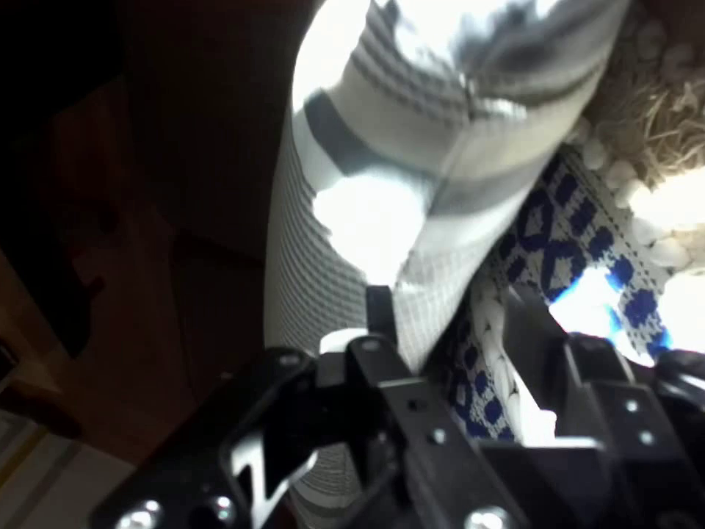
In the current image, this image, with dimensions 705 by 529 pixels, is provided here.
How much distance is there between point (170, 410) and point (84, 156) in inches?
52.74

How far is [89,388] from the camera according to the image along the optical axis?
2542 millimetres

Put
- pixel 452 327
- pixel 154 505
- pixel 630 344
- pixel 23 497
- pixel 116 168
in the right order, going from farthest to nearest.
pixel 23 497 → pixel 116 168 → pixel 452 327 → pixel 630 344 → pixel 154 505

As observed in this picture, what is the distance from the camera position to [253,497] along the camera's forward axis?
0.098 m

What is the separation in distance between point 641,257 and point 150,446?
116.71 inches

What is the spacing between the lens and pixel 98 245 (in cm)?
171.1

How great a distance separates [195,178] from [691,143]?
573mm

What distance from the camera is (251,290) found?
770 millimetres

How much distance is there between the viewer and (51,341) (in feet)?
1.842

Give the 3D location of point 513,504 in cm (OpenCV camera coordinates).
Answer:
(2.1, 3.2, 7.2)

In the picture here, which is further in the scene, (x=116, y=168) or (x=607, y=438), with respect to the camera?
(x=116, y=168)

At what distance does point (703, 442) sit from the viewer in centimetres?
11.6

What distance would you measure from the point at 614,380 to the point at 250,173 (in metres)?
0.578

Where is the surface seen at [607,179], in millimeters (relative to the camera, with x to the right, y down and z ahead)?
(129, -43, 275)

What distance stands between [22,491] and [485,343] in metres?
3.410

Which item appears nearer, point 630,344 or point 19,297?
point 630,344

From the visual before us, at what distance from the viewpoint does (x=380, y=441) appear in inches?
3.88

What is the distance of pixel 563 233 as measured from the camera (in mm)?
308

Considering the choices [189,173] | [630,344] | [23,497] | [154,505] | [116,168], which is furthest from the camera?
[23,497]

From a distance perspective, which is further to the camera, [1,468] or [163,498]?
[1,468]

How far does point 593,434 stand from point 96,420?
316.8cm

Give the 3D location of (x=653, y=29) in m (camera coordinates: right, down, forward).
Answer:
(0.132, -0.103, 0.237)

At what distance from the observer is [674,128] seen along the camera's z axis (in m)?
0.232
